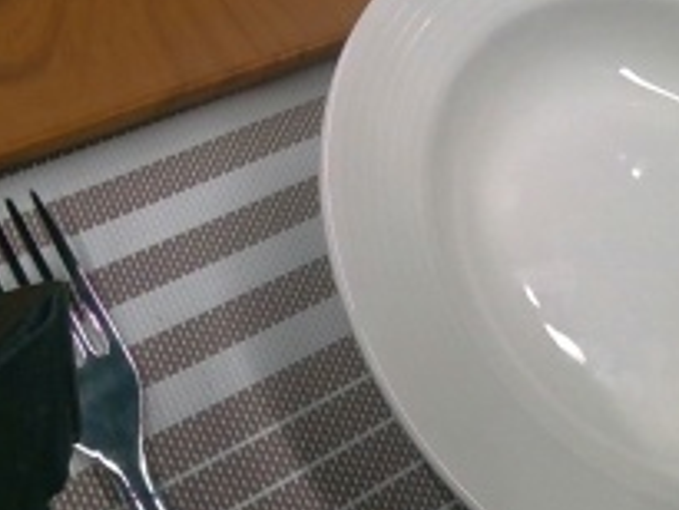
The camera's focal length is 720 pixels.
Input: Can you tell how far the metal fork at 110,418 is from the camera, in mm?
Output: 170 mm
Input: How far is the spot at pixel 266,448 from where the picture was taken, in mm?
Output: 177 mm
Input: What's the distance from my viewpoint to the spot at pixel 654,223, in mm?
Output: 218 mm
